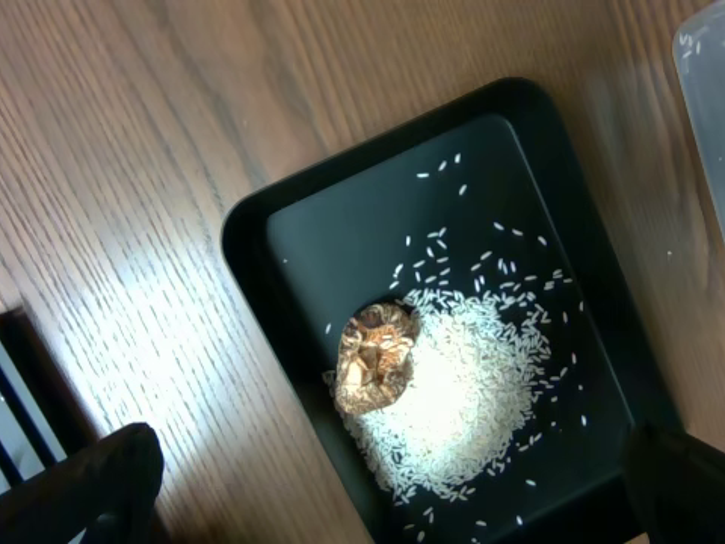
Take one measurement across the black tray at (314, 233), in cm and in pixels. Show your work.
Actual size ≈ 19.4 cm
Opposite edges: (314, 424), (623, 281)
Size in the image = √((623 − 314)² + (424 − 281)²) = 340 px
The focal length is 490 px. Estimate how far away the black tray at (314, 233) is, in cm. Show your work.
Distance from the camera = focal length × actual size / size in the image = 490 × 19.4 / 340 = 28.0 cm
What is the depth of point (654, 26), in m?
0.30
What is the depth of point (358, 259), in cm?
28.9
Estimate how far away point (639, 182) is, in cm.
30.7
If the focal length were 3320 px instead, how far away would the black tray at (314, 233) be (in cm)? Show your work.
Distance from the camera = focal length × actual size / size in the image = 3320 × 19.4 / 340 = 189.4 cm
